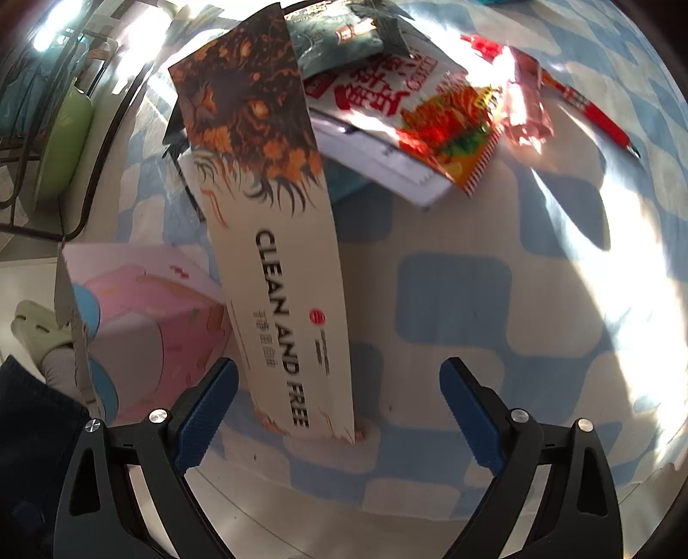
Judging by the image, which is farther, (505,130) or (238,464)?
(238,464)

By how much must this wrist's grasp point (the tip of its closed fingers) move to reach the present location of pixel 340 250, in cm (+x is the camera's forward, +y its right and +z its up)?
(0.8, -0.1, 5.6)

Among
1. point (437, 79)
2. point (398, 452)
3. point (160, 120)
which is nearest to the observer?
point (437, 79)

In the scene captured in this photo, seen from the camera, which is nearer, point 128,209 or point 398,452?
point 398,452

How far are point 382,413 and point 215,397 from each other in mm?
90

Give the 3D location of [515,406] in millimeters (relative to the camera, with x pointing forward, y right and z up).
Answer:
(108, 93, -62)

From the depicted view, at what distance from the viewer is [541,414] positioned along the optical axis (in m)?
0.10

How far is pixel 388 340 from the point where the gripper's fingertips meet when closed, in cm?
2.6

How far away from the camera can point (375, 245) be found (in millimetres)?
130

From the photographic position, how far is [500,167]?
105 mm

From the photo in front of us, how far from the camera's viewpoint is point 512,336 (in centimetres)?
10.9

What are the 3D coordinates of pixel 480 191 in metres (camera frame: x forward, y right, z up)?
(0.110, 0.069, 0.047)

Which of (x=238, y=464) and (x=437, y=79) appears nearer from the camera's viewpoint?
(x=437, y=79)

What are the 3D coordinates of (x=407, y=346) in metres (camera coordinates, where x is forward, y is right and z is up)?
(0.128, 0.034, -0.029)

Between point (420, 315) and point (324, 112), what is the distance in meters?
0.11

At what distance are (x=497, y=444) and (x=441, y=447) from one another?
79 mm

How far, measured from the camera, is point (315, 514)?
15.6cm

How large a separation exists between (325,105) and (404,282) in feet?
0.33

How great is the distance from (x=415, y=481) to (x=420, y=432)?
0.132ft

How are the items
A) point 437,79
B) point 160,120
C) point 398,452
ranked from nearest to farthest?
point 437,79 < point 398,452 < point 160,120

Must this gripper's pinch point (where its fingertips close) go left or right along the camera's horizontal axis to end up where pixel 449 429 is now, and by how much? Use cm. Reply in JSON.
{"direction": "right", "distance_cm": 5.9}

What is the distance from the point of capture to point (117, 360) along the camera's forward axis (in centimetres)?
8.7

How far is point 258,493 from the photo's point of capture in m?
0.17

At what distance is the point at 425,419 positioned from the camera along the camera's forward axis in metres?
0.12

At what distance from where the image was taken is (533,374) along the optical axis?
0.10m

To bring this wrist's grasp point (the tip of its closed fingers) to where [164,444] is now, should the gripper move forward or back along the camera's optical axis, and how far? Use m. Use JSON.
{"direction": "back", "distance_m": 0.077}

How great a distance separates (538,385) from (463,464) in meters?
0.06
